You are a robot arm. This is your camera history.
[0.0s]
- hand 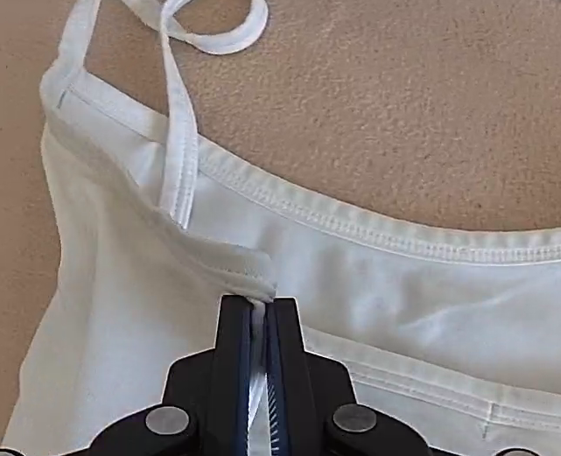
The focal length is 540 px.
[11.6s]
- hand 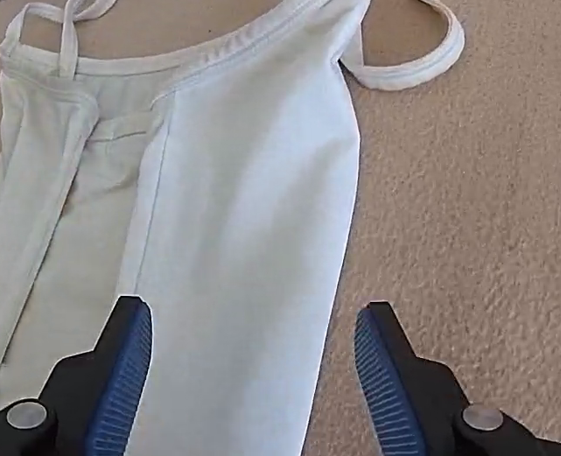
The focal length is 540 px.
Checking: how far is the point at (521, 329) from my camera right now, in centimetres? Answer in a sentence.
In this image, the depth of the point at (521, 329) is roughly 13.2 cm.
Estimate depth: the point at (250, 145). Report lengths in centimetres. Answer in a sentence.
The camera depth at the point at (250, 145) is 18.7 cm.
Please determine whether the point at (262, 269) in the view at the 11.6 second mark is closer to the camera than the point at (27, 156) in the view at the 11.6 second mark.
yes
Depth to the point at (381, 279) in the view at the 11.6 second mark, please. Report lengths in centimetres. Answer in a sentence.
The distance from the camera to the point at (381, 279) in the view at the 11.6 second mark is 15.8 cm.
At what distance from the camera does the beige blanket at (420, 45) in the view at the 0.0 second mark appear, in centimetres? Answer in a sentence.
The distance between the lens and the beige blanket at (420, 45) in the view at the 0.0 second mark is 18.3 cm.
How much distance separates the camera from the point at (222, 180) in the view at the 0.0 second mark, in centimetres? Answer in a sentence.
From where the picture was taken, the point at (222, 180) in the view at the 0.0 second mark is about 17.3 cm away.
